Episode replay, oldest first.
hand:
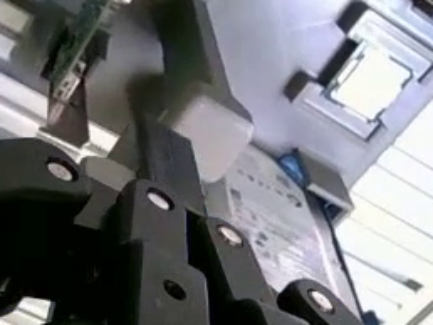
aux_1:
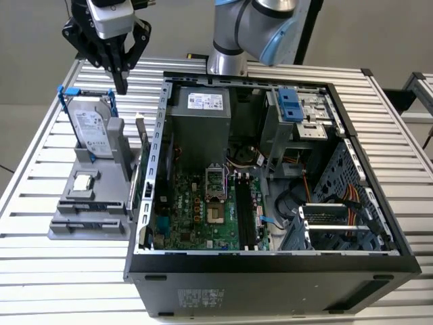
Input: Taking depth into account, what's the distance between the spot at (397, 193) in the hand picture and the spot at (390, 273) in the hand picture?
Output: 6.8 cm
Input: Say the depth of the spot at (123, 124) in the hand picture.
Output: 38.6 cm
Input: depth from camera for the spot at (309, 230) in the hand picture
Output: 35.4 cm
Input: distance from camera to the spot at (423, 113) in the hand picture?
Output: 40.9 cm
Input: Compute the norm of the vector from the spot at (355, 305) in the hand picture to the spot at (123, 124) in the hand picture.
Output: 16.2 cm
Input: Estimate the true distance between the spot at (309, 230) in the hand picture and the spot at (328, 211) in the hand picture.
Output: 3.6 cm
